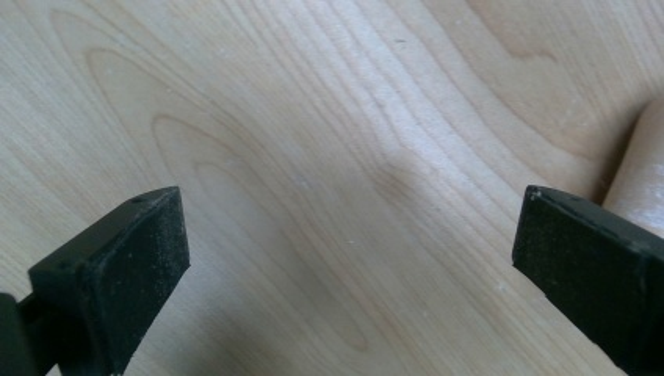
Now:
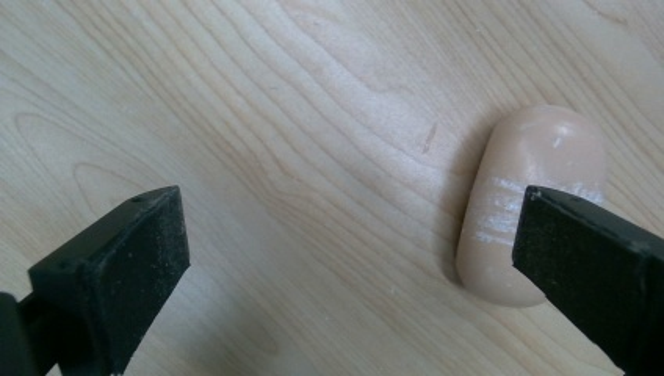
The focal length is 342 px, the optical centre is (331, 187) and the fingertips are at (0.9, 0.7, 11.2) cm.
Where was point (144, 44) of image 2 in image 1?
out of view
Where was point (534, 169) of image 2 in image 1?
out of view
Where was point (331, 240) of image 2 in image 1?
[442, 226]
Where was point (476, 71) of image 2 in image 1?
[631, 39]
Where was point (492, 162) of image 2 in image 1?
[653, 147]
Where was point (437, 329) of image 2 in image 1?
[541, 332]
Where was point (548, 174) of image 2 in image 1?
out of view
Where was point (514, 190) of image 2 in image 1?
out of view
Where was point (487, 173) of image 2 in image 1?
[647, 159]
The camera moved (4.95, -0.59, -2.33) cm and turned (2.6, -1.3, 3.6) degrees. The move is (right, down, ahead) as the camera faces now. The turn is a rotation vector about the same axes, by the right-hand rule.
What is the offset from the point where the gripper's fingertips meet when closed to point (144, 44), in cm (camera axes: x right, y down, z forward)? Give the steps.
Match in image 1: out of view, so can't triangulate
Depth: about 14.1 cm
Right of the camera = (x - centre x) * depth / focal length = (144 - 331) * 14.1 / 342 = -7.7 cm
Down from the camera = (y - centre y) * depth / focal length = (44 - 187) * 14.1 / 342 = -5.9 cm
From the fingertips = (right, down, depth) - fingertips = (-7.7, -5.9, 14.1) - (0.9, 0.7, 11.2) = (-8.6, -6.6, 2.9) cm
Between the fingers? no
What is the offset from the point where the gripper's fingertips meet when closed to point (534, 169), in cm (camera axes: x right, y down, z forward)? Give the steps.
Match in image 1: out of view, so can't triangulate
Depth: about 14.0 cm
Right of the camera = (x - centre x) * depth / focal length = (534 - 331) * 14.0 / 342 = 8.3 cm
Down from the camera = (y - centre y) * depth / focal length = (169 - 187) * 14.0 / 342 = -0.7 cm
From the fingertips = (right, down, depth) - fingertips = (8.3, -0.7, 14.0) - (0.9, 0.7, 11.2) = (7.4, -1.4, 2.8) cm
Between the fingers? no
